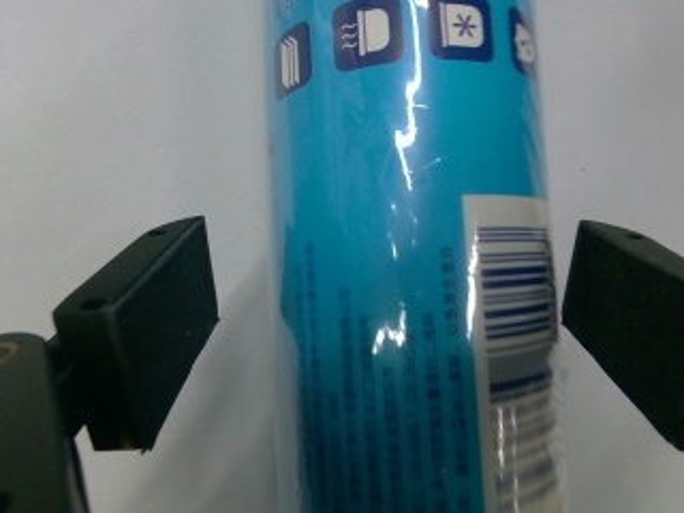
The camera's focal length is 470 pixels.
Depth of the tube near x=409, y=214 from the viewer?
About 7.6 cm.
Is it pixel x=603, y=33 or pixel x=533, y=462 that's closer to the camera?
Pixel x=533, y=462.
